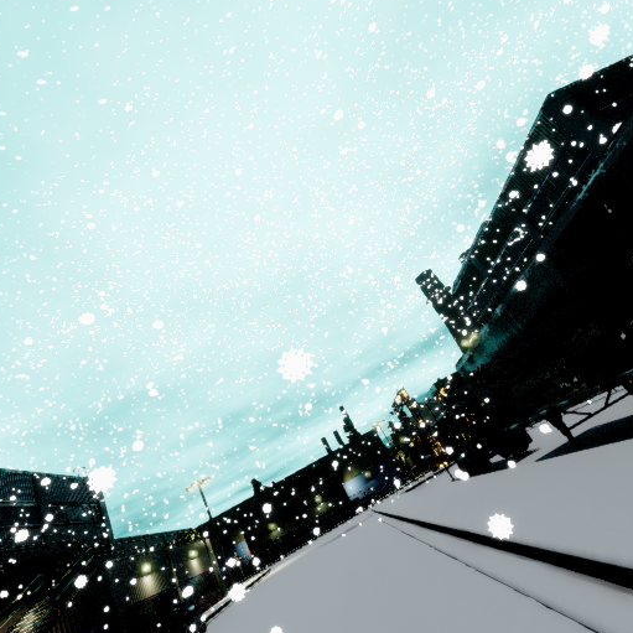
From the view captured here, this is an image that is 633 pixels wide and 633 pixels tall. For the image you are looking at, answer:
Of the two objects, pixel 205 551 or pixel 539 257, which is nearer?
pixel 539 257

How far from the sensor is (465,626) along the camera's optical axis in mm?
3773

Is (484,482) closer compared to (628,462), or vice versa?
(628,462)

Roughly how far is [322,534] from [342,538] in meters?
30.9

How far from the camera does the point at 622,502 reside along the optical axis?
3.79 metres

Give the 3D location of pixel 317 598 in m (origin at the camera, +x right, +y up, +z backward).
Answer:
(0.04, -7.10, -9.71)

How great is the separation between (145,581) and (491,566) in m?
26.5

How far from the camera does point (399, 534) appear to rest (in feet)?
41.8

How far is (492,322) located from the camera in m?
10.7

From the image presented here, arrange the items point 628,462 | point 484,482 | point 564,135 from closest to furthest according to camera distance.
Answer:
point 628,462 → point 484,482 → point 564,135

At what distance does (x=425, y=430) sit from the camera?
1678 inches

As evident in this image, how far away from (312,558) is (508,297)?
21.9 metres

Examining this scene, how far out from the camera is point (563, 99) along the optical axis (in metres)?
23.2

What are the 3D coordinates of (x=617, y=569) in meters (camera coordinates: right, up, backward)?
(2.16, -1.82, -2.77)

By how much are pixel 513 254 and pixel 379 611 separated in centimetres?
3264

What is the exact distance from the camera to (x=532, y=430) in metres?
22.3

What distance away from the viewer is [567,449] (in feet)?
39.1

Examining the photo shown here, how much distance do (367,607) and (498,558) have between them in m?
2.78

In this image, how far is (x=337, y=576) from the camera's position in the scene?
11404 millimetres

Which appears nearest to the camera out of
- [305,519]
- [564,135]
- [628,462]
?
[628,462]

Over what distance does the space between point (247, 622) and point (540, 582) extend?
12.7 metres

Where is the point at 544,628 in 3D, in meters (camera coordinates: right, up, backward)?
(1.77, -2.43, -2.99)

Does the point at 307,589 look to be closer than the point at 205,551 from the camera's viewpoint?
Yes
